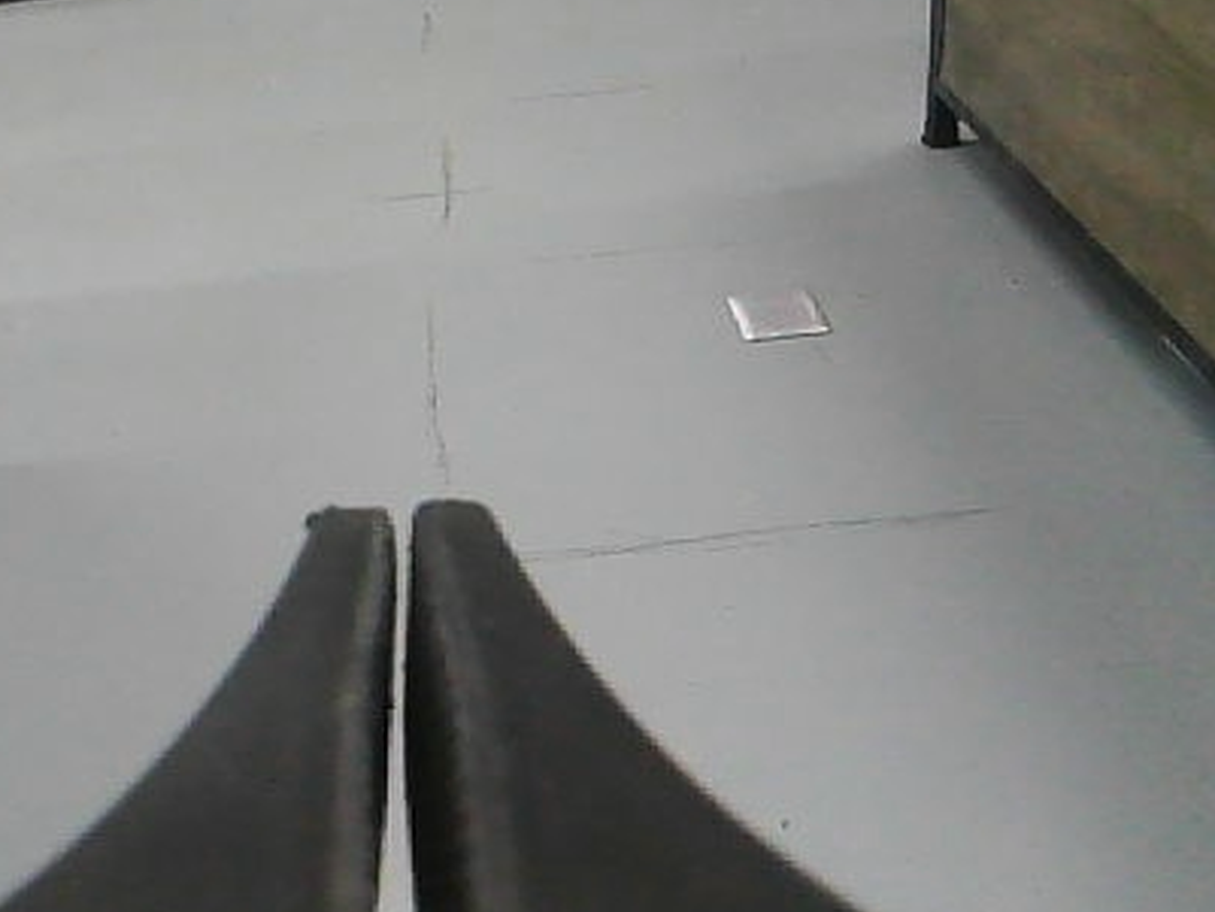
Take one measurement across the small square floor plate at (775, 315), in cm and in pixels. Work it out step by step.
Physical span ≈ 11.3 cm
Edge pixels: (735, 319), (820, 311)
Apparent span = √((820 - 735)² + (319 - 311)²) = 85 px
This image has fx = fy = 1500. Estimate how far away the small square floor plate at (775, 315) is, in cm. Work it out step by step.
Depth = focal length × physical span / apparent span = 1500 × 11.3 / 85 = 199.4 cm
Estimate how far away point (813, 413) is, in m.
1.801
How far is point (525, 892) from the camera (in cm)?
6.8
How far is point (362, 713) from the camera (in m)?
0.086
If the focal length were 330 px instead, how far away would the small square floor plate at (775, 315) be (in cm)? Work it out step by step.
Depth = focal length × physical span / apparent span = 330 × 11.3 / 85 = 43.9 cm
